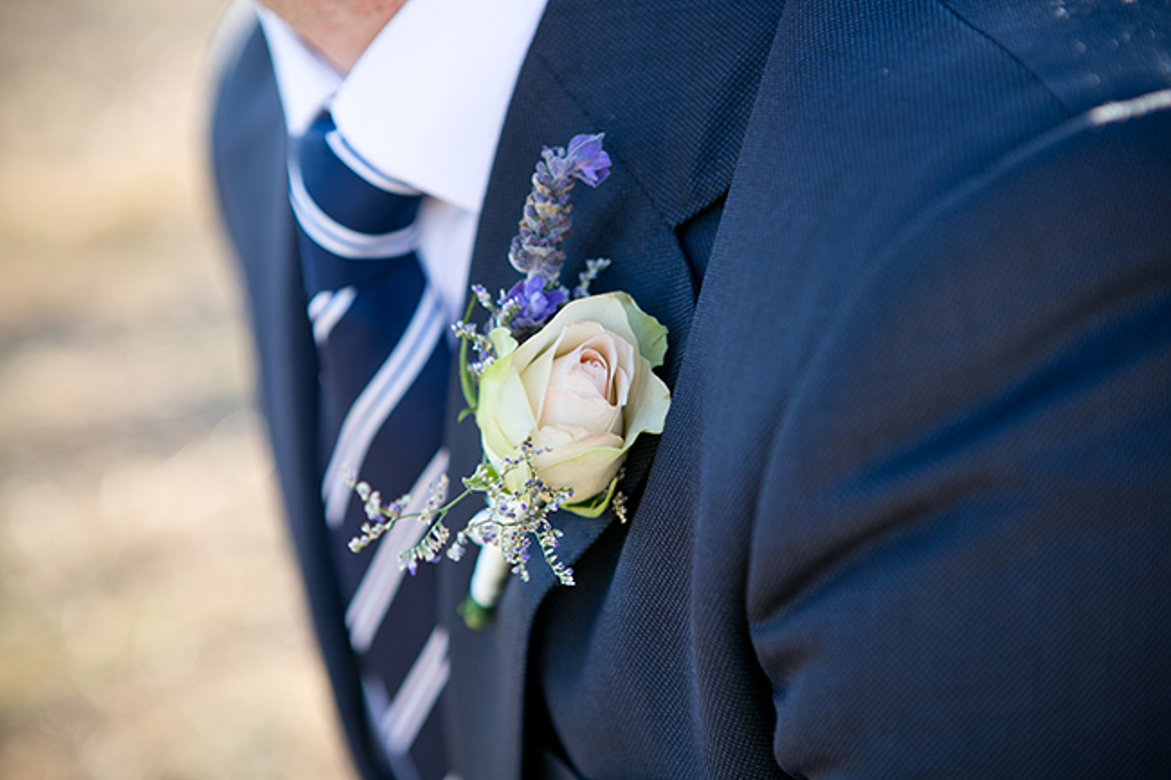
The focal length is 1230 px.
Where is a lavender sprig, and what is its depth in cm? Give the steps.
Position in the image: (555, 206)
Edges: (525, 274), (586, 136)
Size in pixels = sqrt((586 - 525)**2 + (274 - 136)**2) = 151 px
Real size ~ 3.6 cm
Distance = focal length * real size / size in pixels = 1230 * 3.6 / 151 = 29.3 cm
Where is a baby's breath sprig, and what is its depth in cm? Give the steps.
Position in the image: (485, 525)
Edges: (363, 525), (571, 496)
Size in pixels = sqrt((571 - 363)**2 + (525 - 496)**2) = 210 px
Real size ~ 5.0 cm
Distance = focal length * real size / size in pixels = 1230 * 5.0 / 210 = 29.3 cm
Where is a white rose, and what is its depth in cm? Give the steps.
Position in the image: (575, 393)
Edges: (498, 471), (649, 316)
Size in pixels = sqrt((649 - 498)**2 + (471 - 316)**2) = 216 px
Real size ~ 5.0 cm
Distance = focal length * real size / size in pixels = 1230 * 5.0 / 216 = 28.5 cm
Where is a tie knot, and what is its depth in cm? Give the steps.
Position in the image: (346, 188)
Edges: (294, 150), (406, 229)
Size in pixels = sqrt((406 - 294)**2 + (229 - 150)**2) = 137 px
Real size ~ 4.2 cm
Distance = focal length * real size / size in pixels = 1230 * 4.2 / 137 = 37.7 cm
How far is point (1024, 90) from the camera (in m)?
0.24
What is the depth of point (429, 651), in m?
0.46
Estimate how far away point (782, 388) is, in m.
0.25
